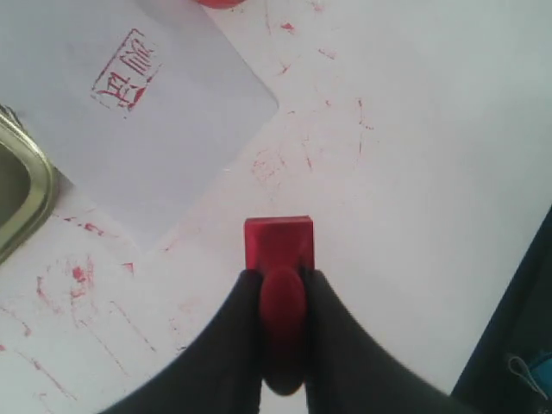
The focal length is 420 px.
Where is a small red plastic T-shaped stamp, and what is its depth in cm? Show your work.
Pixel: (279, 241)
Edges: (278, 217), (284, 394)
Size in pixels = sqrt((284 - 278)**2 + (394 - 217)**2) = 177 px
Physical size ~ 4.6 cm
Depth = focal length * physical size / size in pixels = 420 * 4.6 / 177 = 10.9 cm
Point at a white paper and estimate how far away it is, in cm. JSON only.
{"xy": [73, 79], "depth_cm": 19.4}
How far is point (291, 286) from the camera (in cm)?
9.9
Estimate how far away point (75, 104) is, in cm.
19.5
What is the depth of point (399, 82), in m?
0.282
